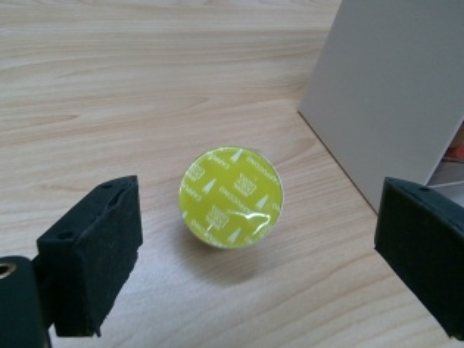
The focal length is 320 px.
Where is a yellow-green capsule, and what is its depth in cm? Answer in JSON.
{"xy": [232, 198], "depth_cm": 15.9}
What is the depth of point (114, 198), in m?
0.084
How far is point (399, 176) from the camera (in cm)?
19.1
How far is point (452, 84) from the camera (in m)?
0.152
